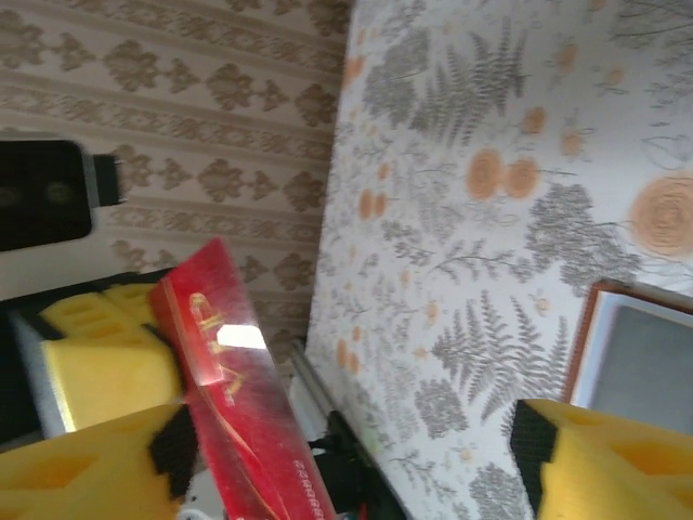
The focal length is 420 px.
The actual distance between the red credit card near (244, 424) and the spot at pixel (605, 148) is close to 245 millimetres.
The red credit card near (244, 424) appears at a camera distance of 104 millimetres.
The camera sees the spot at pixel (119, 450) at a depth of 69 millimetres.
The camera is separated from the spot at pixel (190, 131) by 633 millimetres.
As far as I can tell, the spot at pixel (445, 285) is 374 millimetres from the camera.
The distance between the camera and the spot at pixel (605, 148) comes out to 242 millimetres.
From where the picture was taken, the spot at pixel (29, 51) is about 540 millimetres away.
